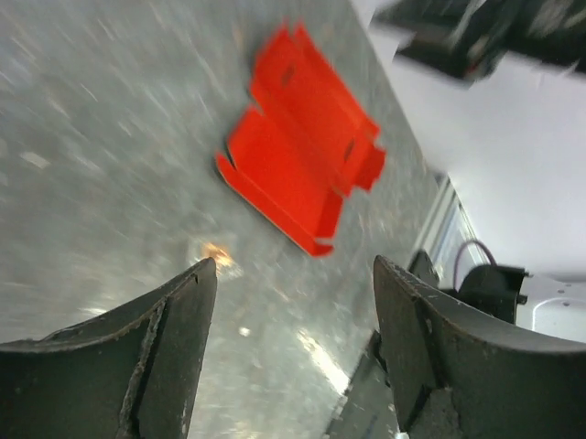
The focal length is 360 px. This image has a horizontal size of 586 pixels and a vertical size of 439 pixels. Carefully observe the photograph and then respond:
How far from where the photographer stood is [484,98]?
57.0 centimetres

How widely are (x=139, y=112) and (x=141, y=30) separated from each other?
72 mm

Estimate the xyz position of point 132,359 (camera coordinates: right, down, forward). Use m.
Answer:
(-0.035, 0.029, 0.074)

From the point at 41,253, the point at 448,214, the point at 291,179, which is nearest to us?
the point at 41,253

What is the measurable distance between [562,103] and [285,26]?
424 mm

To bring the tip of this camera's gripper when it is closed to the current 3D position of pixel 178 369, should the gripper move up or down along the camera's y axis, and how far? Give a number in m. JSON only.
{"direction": "down", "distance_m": 0.023}

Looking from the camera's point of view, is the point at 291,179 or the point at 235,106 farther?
the point at 291,179

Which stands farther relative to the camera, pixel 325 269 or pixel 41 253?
pixel 325 269

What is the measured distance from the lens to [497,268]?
1.430 feet

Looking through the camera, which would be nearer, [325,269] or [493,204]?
[325,269]

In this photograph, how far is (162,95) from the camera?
295mm

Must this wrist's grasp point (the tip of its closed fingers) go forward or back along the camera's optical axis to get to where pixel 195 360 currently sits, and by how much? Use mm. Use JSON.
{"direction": "back", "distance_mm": 31}

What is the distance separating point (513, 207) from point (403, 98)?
29.8 centimetres

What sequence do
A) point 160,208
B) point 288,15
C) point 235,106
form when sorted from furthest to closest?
point 288,15 → point 235,106 → point 160,208

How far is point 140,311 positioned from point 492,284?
0.421 m

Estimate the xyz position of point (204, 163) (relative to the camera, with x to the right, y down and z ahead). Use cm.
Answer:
(-8.2, -5.0, 31.4)

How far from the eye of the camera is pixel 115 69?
0.270 meters

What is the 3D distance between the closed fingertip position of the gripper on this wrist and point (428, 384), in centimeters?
7.4

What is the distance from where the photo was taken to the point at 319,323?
1.260 ft

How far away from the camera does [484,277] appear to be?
42.9cm

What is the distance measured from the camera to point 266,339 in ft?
1.090

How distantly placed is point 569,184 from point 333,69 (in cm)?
44.8

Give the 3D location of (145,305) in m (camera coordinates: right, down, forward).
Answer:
(-0.041, 0.023, 0.095)

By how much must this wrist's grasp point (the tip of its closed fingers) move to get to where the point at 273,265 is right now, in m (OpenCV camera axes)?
(-0.022, 0.025, 0.202)

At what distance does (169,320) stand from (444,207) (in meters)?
0.647

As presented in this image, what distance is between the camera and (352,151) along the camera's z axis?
46.9 cm

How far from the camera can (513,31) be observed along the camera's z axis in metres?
0.277
